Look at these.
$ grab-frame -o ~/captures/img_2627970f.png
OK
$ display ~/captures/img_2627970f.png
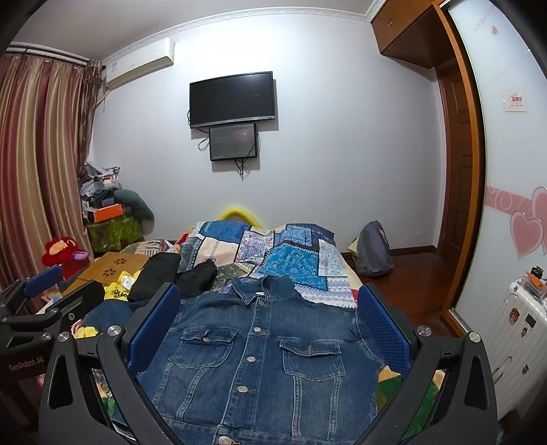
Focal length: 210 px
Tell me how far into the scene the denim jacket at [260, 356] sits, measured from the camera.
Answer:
Looking through the camera, the denim jacket at [260, 356] is about 1.2 feet away.
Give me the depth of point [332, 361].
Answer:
Along the camera's viewing axis, point [332, 361] is 1.1 feet out.
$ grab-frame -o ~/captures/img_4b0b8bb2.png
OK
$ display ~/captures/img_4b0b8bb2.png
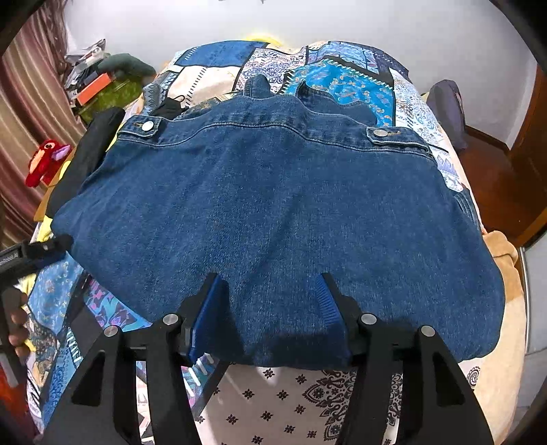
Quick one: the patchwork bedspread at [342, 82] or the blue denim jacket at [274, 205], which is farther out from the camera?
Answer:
When the blue denim jacket at [274, 205] and the patchwork bedspread at [342, 82] are compared by camera distance, the farther is the patchwork bedspread.
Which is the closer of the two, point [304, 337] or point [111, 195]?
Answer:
Of point [111, 195] and point [304, 337], the one nearer the lens is point [304, 337].
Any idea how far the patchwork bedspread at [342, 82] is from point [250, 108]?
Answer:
The real-world distance between the patchwork bedspread at [342, 82] and point [250, 108] is approximately 0.8 feet.
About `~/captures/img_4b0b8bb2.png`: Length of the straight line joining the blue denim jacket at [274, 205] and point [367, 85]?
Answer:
The segment joining the blue denim jacket at [274, 205] and point [367, 85] has a length of 1.2 feet.
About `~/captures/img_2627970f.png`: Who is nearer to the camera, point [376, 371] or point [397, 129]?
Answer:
Checking point [376, 371] against point [397, 129], the one with less depth is point [376, 371].
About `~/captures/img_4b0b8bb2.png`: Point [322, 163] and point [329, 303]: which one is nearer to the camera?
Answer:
For point [322, 163] versus point [329, 303], closer to the camera is point [329, 303].
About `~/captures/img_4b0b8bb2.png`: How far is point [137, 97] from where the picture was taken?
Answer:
The distance between the lens and point [137, 97] is 3.9 feet.
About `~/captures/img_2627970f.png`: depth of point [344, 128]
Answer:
The distance from the camera to point [344, 128] is 5.0 feet.
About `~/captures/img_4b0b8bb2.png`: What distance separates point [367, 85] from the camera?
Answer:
Measured from the camera, point [367, 85] is 1.0 feet away.
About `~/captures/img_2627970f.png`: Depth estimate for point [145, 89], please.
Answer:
The estimated depth of point [145, 89] from the camera is 4.9 feet.
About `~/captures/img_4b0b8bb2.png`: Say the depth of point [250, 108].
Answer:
The scene depth at point [250, 108] is 0.6 feet.
